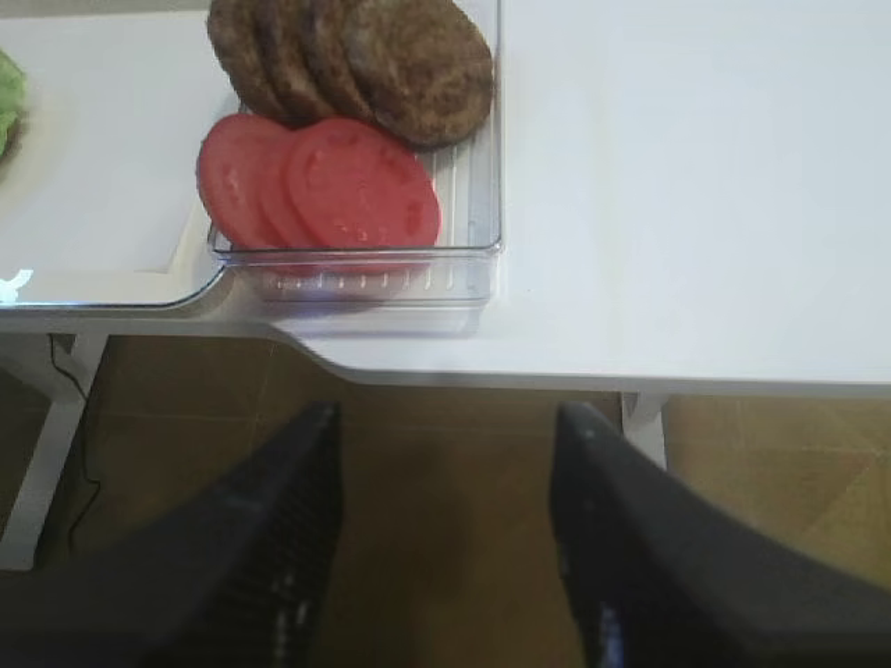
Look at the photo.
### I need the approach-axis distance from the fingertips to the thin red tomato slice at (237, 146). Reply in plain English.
Measured along the approach axis, the fingertips are short of the thin red tomato slice at (237, 146) by 21.7 centimeters.

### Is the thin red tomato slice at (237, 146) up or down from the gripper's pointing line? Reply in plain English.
In the gripper's own frame, the vertical direction toward the thin red tomato slice at (237, 146) is up.

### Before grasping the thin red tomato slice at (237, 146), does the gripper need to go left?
Yep

